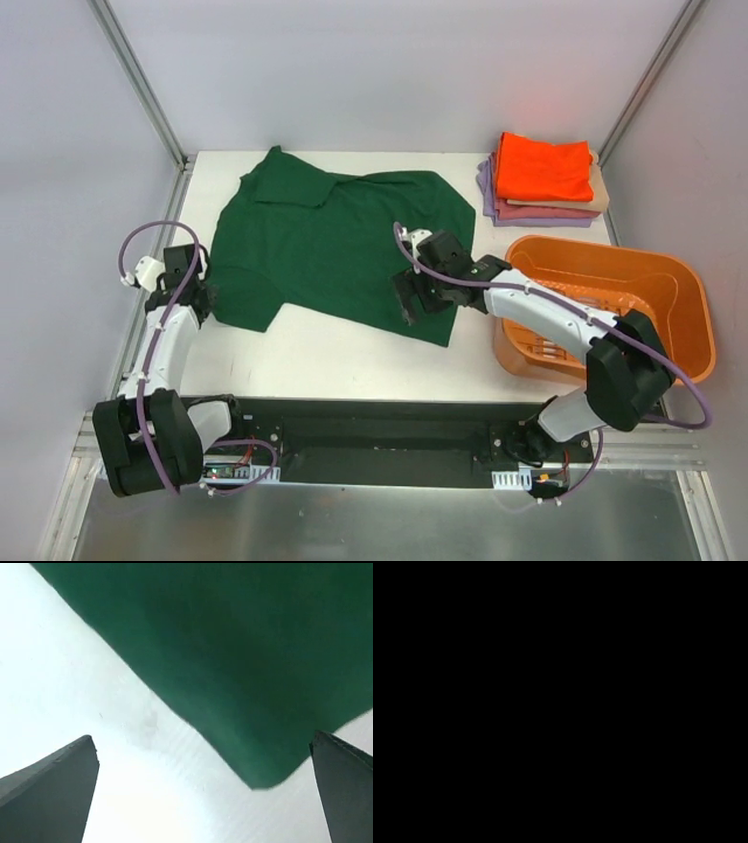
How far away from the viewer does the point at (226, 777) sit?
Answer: About 0.233 metres.
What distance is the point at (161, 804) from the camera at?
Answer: About 0.248 metres.
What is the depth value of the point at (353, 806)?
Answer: That's 0.103 metres.
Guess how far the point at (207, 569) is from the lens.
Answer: The camera is 0.187 metres from the point at (207, 569).
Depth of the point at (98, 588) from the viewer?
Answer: Somewhere near 0.199 metres.
